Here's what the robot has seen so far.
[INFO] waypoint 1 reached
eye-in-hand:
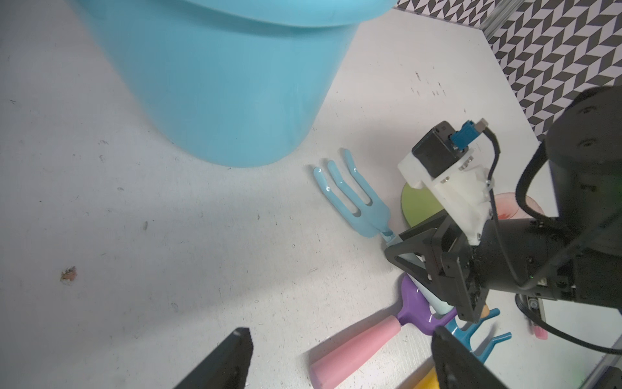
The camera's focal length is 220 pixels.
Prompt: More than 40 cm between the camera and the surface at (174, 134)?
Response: No

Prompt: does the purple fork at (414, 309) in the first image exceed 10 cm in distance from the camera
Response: Yes

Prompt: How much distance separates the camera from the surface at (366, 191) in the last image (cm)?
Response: 28.1 cm

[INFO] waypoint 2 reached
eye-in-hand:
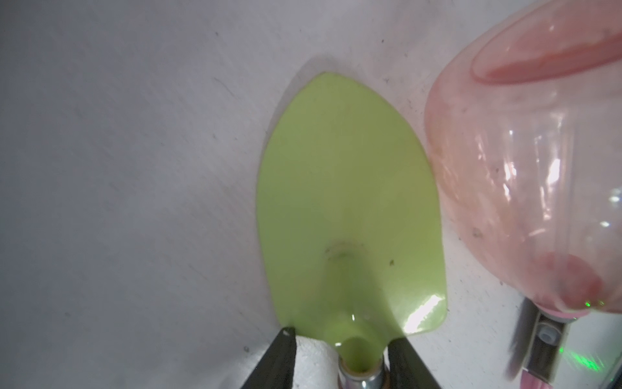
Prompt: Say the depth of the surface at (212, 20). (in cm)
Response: 7.7 cm

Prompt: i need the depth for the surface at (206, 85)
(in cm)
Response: 7.9 cm

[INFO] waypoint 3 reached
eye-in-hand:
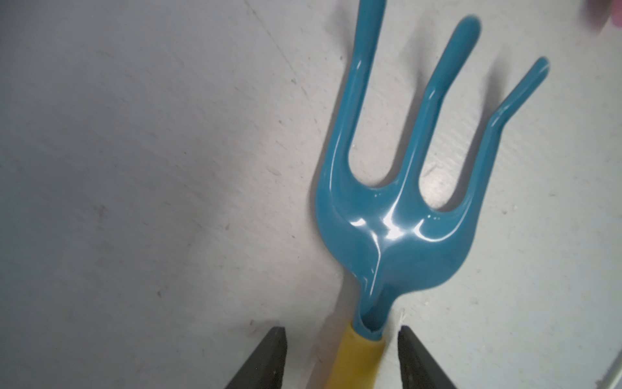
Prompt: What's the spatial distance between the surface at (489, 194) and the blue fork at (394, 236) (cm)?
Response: 4.9 cm

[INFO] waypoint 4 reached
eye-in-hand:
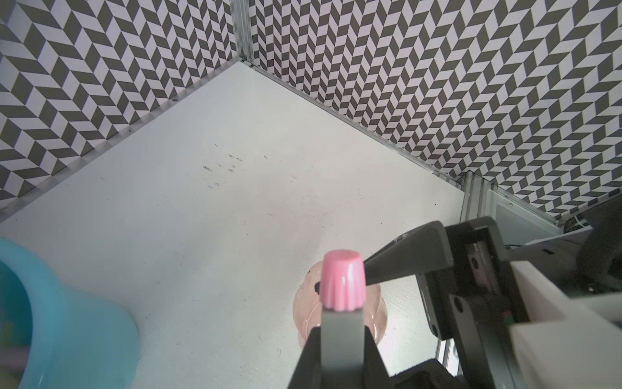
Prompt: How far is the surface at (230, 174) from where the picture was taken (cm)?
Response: 45.4 cm

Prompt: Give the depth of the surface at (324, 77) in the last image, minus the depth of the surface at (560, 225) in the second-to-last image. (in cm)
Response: 50.8 cm

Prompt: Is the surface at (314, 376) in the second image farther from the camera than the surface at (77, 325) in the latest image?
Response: No

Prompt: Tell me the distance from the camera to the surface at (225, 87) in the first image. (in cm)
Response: 12.3 cm

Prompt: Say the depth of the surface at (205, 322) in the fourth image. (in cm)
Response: 33.2 cm

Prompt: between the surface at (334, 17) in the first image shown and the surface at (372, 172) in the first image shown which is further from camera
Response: The surface at (372, 172) in the first image shown

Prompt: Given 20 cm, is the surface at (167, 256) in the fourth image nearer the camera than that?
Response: No

